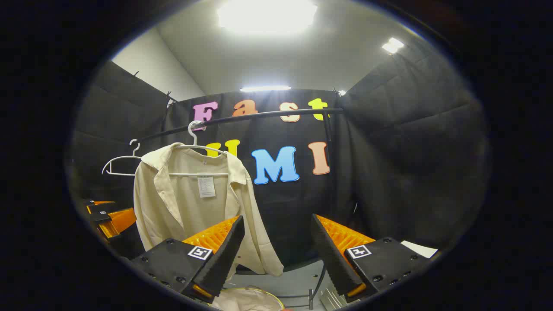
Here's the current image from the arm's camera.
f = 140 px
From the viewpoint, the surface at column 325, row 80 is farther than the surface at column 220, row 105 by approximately 125 cm.
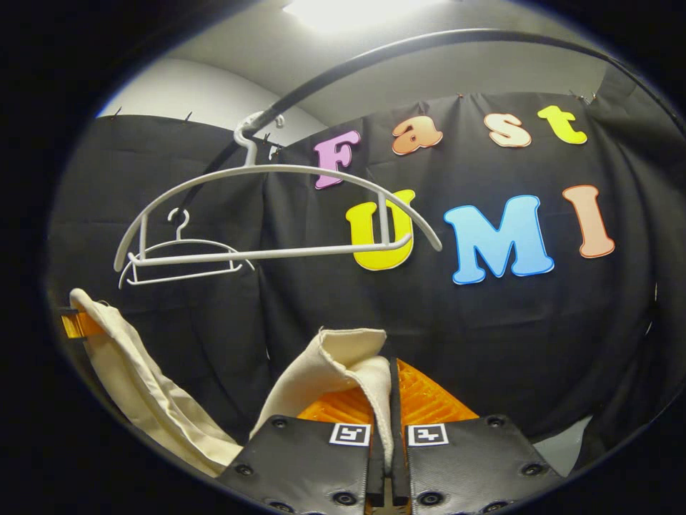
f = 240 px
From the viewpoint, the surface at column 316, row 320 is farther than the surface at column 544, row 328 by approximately 46 cm.
